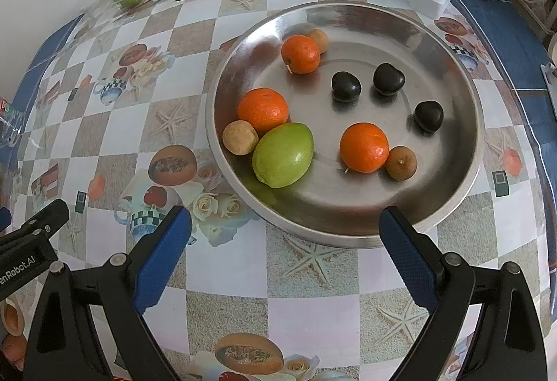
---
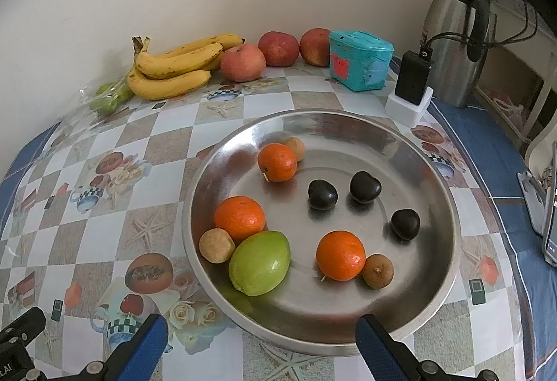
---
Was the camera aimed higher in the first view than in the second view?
no
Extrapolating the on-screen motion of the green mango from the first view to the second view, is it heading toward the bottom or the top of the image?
the bottom
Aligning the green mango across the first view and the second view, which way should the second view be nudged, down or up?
up
